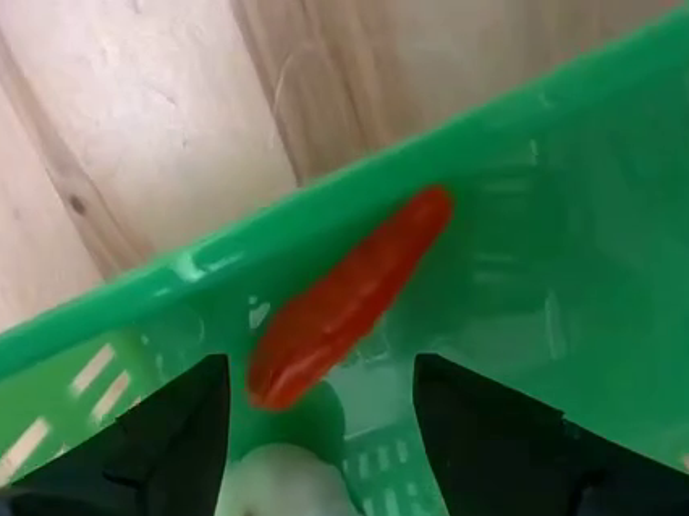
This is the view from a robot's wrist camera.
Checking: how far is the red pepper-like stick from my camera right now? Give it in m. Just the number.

0.104

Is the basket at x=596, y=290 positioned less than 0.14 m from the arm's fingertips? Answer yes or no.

yes

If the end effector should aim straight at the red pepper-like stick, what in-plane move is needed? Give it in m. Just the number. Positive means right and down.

[0.000, -0.016]

